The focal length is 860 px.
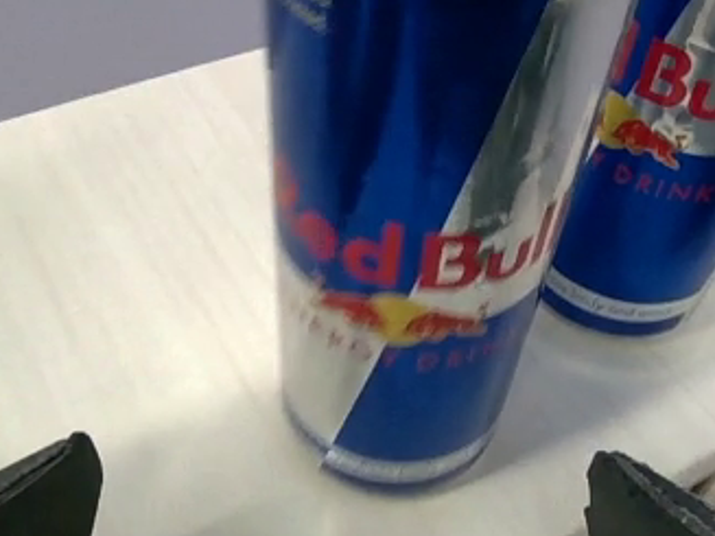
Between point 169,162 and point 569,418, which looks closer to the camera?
point 569,418

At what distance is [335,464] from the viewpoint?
7.39 inches

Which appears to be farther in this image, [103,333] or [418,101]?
[103,333]

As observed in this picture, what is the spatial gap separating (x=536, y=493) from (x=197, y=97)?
17.0 centimetres

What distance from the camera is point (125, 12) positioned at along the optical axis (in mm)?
419

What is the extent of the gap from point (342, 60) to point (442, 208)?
0.027 meters

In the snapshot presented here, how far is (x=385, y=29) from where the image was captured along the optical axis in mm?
104

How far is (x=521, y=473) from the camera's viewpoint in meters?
0.199

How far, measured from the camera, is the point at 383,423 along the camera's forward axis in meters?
0.169

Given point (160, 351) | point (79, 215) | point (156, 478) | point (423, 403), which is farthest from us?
point (79, 215)

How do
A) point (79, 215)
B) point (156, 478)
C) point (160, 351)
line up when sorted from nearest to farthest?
point (156, 478) → point (160, 351) → point (79, 215)

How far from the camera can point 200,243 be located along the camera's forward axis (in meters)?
0.244

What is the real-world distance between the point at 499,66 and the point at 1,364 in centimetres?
15.8

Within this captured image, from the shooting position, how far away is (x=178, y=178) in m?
0.262

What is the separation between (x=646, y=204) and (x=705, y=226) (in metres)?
0.016

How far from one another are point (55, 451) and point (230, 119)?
0.167m

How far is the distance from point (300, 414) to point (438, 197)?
0.259 ft

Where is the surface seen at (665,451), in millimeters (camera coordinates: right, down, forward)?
(76, 45, 204)

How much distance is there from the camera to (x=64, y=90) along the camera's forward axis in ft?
1.406

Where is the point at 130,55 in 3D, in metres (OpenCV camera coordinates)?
(-0.111, -0.103, 0.434)

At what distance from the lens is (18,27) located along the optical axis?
0.397 metres

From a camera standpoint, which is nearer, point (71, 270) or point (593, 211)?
point (593, 211)

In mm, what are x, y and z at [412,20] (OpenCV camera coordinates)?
(6, -28, 103)
